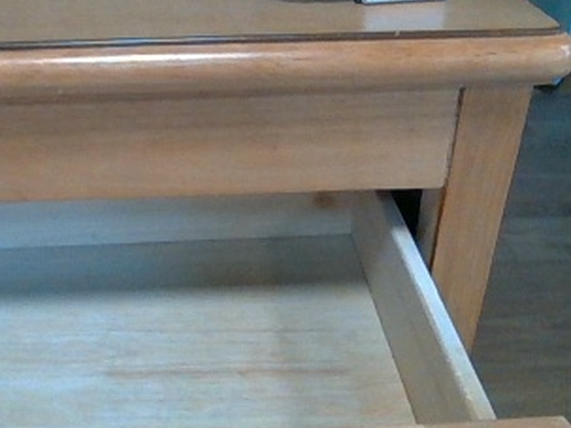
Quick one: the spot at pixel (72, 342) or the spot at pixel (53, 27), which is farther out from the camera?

Looks like the spot at pixel (72, 342).

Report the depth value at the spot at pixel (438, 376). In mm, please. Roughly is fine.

380 millimetres from the camera.

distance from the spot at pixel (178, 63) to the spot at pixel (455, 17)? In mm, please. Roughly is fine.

151 millimetres or so.

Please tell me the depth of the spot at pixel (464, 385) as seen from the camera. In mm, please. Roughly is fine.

The depth is 351 millimetres.

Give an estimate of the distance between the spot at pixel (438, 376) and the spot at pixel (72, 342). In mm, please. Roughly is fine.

223 millimetres

